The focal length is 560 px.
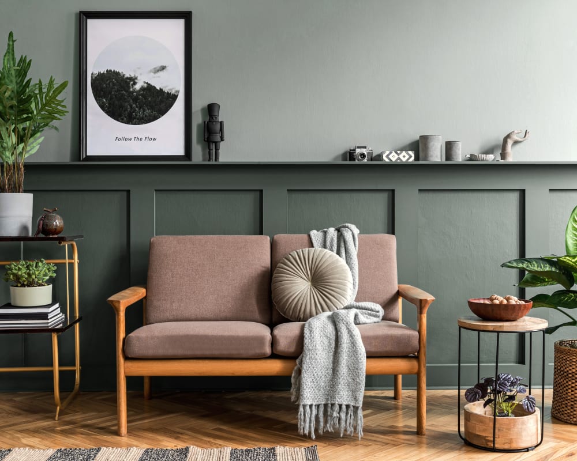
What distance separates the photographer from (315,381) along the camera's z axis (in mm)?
2412

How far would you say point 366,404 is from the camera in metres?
2.97

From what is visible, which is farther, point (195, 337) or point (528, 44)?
point (528, 44)

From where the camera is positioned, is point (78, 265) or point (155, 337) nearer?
point (155, 337)

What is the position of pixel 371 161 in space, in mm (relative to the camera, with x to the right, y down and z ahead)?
(480, -399, 3227)

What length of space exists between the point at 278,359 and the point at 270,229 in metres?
0.98

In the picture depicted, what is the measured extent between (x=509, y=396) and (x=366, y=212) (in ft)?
4.30

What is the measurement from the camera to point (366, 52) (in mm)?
3307

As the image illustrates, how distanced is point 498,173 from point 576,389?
4.11 feet

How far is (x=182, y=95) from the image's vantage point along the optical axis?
3281 millimetres

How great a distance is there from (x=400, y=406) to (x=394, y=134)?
1.55 meters

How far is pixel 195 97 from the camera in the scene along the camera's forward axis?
329cm

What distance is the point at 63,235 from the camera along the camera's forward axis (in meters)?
3.21

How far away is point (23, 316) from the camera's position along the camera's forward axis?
2.78 metres

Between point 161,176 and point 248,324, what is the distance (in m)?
1.07

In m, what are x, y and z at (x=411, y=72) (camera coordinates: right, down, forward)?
(0.73, -0.94, 3.31)

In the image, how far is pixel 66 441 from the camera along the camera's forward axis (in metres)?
2.45

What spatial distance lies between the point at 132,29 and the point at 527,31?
2.34m

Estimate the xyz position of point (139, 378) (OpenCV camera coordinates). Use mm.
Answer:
(-872, 868, 3268)

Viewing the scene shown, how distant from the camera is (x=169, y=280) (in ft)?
9.61
